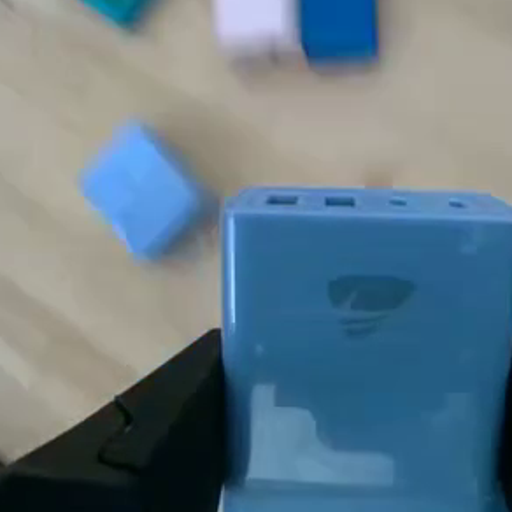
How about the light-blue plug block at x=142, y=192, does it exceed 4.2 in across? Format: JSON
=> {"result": false}
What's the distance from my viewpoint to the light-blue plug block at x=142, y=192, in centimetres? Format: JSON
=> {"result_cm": 27.2}
